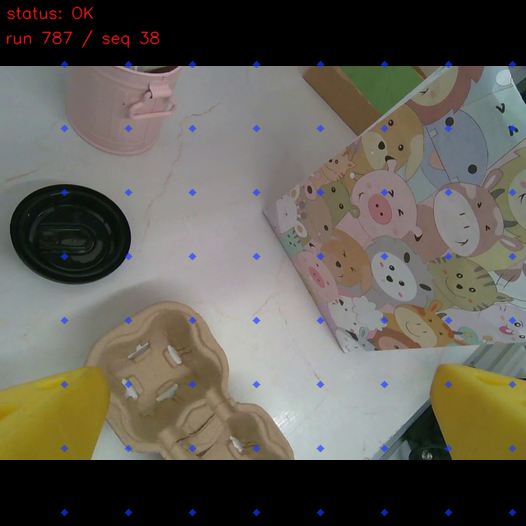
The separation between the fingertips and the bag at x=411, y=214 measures 21.5 centimeters.
